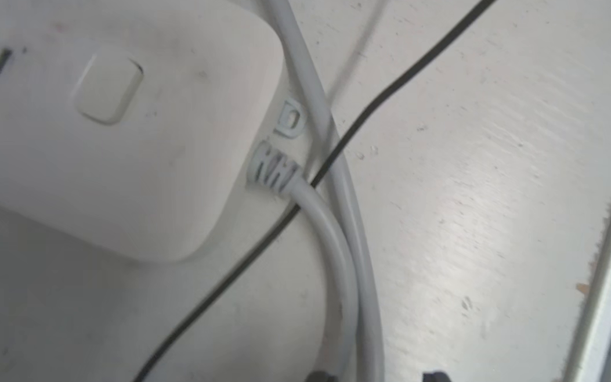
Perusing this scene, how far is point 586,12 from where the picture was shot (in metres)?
0.148

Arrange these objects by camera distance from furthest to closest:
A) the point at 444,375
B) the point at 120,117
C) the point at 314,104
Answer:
the point at 314,104
the point at 120,117
the point at 444,375

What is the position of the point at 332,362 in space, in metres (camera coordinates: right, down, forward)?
(0.010, 0.051, 0.134)

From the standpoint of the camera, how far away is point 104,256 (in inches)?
5.27

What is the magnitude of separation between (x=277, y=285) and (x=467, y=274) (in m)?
0.068

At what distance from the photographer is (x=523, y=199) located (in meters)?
0.143

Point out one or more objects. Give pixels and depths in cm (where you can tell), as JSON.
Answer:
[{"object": "square button", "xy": [108, 89], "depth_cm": 10.7}, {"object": "thin black cable", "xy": [454, 35]}]

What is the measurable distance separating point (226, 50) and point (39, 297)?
0.093 metres

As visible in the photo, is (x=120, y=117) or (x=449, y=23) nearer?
(x=120, y=117)

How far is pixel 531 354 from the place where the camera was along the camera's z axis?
0.467 ft

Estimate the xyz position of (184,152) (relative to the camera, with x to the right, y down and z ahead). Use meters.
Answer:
(-0.033, -0.010, 0.109)

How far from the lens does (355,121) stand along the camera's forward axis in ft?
0.451

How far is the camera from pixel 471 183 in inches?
5.59

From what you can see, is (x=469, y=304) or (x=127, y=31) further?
(x=469, y=304)

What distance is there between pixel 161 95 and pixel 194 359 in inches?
3.13

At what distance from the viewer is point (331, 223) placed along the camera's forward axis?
0.424 feet

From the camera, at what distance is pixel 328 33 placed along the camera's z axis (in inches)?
5.44

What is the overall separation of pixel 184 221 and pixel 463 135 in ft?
0.332
